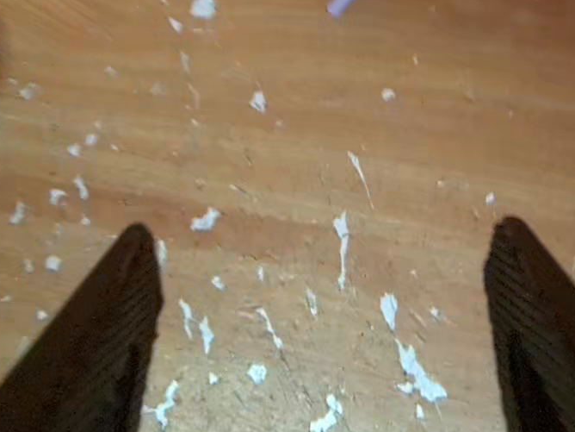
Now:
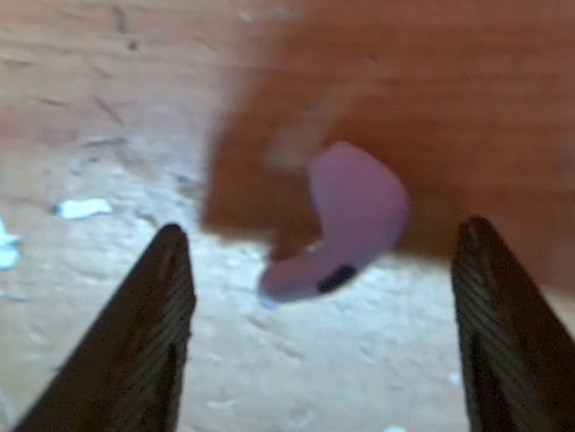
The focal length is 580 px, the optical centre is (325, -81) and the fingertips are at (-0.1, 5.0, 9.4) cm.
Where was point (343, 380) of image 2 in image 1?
[364, 66]
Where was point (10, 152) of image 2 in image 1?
out of view
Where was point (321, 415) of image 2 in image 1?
[354, 86]
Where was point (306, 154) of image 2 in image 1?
out of view
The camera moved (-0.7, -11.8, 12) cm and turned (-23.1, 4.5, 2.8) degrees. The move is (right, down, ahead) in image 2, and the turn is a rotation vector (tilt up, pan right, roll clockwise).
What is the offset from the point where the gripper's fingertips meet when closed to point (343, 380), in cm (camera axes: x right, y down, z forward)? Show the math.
Match in image 1: (364, 66)
Lens distortion: small
Corrected for the turn = (364, 66) rotated by (23.1, -4.5, -2.8) degrees = (319, -173)
Shift in y = -173 − 380 = -553 px
Pixels from centre = -173 − (-81) = -92 px
Depth = (focal length × move down − pixels from centre × move ahead) ÷ shift = (580 × (-11.8) − (-92) × 12) ÷ (-553) = (-6844 − (-1104)) ÷ (-553) = -5740 ÷ (-553) = 10.4 cm
Right of the camera ≈ 0.3 cm
Down from the camera ≈ 7.8 cm
Offset = (right, down, depth) − fingertips = (0.3, 7.8, 10.4) − (-0.1, 5.0, 9.4) = (0.4, 2.8, 1.0) cm
Between the fingers? no
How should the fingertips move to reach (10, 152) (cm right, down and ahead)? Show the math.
Match in image 1: out of view, so can't triangulate
Depth ≈ 10.7 cm
Right of the camera ≈ -5.8 cm
Down from the camera ≈ 4.0 cm
Offset = (right, down, depth) − fingertips = (-5.8, 4.0, 10.7) − (-0.1, 5.0, 9.4) = (-5.7, -1.0, 1.3) cm
Between the fingers? no
